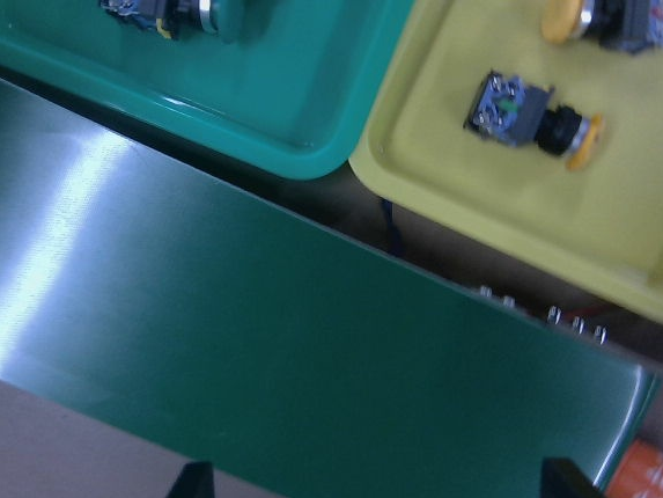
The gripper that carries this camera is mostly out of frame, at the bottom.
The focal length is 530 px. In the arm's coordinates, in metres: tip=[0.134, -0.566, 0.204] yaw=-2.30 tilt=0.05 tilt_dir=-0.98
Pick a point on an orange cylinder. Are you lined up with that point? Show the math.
Orange cylinder: at (654, 489)
Going straight down, the gripper lands at: (354, 376)
Error right in the picture ~ 0.187 m
Error up in the picture ~ -0.083 m
Picture right, in the arm's axes = (cos(yaw), sin(yaw)) = (cos(-2.30), sin(-2.30)) = (-0.666, -0.746)
Picture up, in the arm's axes = (-sin(yaw), cos(yaw)) = (0.746, -0.666)
Move = error right * picture right + error up * picture up = 0.187 * (-0.666, -0.746) + (-0.083) * (0.746, -0.666) = (-0.186, -0.084) m
Goal = tip + move = (0.134, -0.566) + (-0.186, -0.084) = (-0.052, -0.650) m
Length of the move = sqrt((-0.186)**2 + (-0.084)**2) = 0.204 m
Lined up (within 0.02 m)? 0.204 >= 0.02, so no
